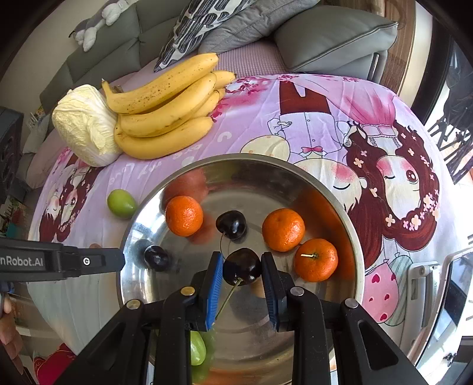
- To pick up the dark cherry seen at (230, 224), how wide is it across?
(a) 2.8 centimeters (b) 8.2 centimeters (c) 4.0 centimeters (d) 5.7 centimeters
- (a) 2.8 centimeters
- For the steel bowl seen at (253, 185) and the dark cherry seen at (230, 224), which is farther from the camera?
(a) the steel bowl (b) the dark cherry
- (a) the steel bowl
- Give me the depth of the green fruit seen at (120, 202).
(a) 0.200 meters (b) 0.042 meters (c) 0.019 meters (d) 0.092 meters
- (a) 0.200 meters
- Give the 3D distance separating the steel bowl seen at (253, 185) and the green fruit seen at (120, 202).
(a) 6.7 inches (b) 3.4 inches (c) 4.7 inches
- (a) 6.7 inches
